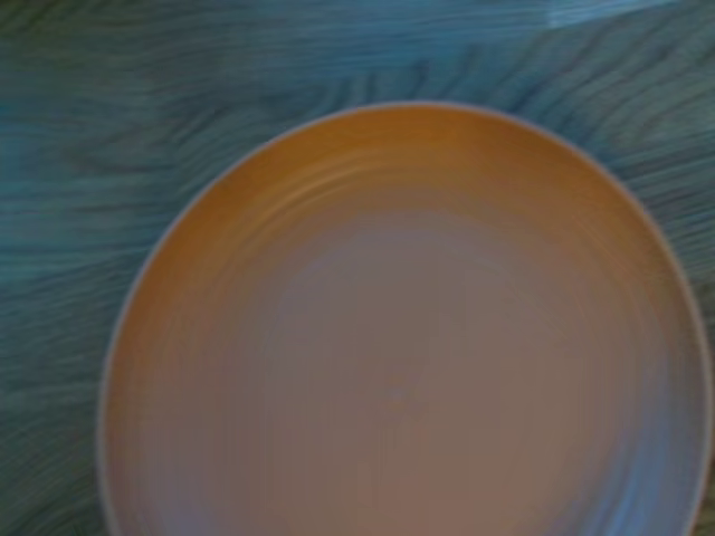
**distance point (667, 69) and point (612, 128)
In cm, please. Number only.**
3

**distance point (263, 125) and point (272, 443)
In cm, please. Number only.**
11

**distance point (383, 328) and point (392, 163)
In cm, please. Number only.**
6

**Tell me the distance from the camera to point (667, 69). In cm, please. Number only.**
24

**Please report the distance between the lens and point (272, 443). In cm, please. Number only.**
23

